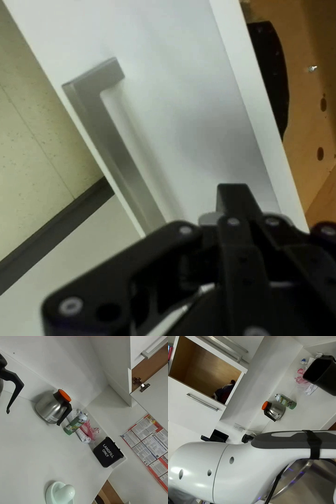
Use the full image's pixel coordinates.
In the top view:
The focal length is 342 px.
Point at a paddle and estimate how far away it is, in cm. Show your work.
Position in the image: (273, 74)
Edges: (260, 21), (288, 116)
Size in pixels = √((288 − 260)² + (116 − 21)²) = 99 px
Actual size ≈ 11.4 cm
Depth = focal length × actual size ÷ size in pixels = 342 × 11.4 ÷ 99 = 39.4 cm
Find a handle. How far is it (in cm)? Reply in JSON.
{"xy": [117, 156], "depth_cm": 20.0}
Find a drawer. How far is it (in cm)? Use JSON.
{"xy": [260, 107], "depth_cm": 16.1}
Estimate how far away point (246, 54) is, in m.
0.15
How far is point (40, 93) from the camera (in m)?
0.92
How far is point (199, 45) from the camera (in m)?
0.16
